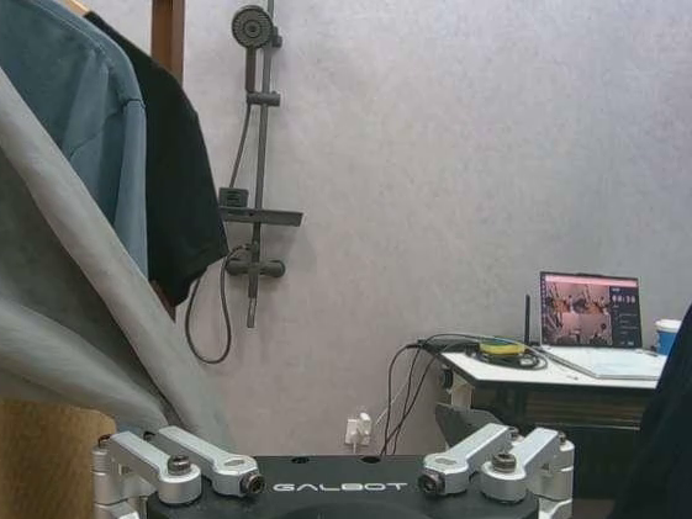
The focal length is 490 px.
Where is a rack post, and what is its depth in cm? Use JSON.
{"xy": [168, 30], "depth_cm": 71.7}
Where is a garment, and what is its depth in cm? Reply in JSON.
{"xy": [180, 185], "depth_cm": 47.3}
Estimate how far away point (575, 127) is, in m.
1.580
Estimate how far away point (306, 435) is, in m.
1.664
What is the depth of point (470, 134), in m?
1.567
